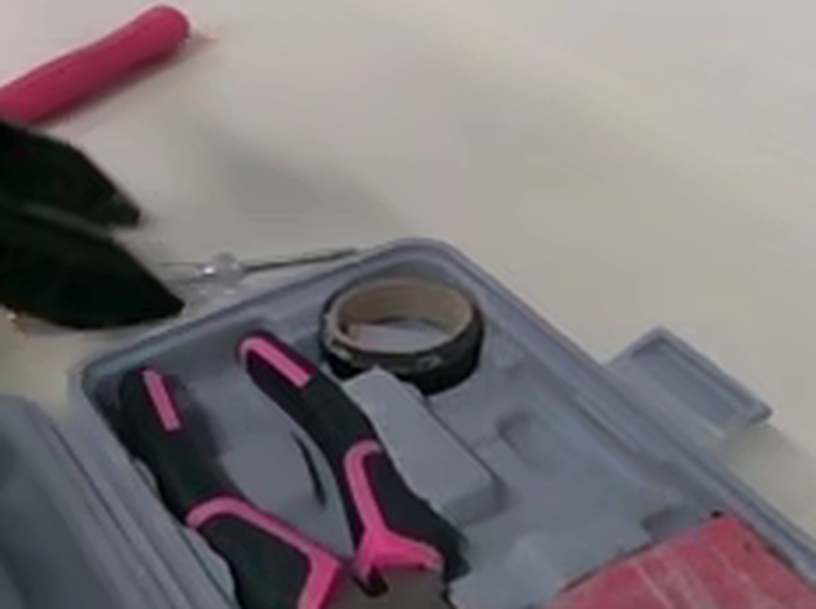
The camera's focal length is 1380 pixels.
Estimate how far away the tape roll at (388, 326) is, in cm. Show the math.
True span ≈ 4.3 cm
Endpoints: (322, 313), (480, 346)
Span in pixels = sqrt((480 - 322)^2 + (346 - 313)^2) = 161 px
Distance = focal length * true span / span in pixels = 1380 * 4.3 / 161 = 36.9 cm
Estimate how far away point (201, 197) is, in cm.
45.1
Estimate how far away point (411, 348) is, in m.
0.354
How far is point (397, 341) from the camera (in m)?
0.362
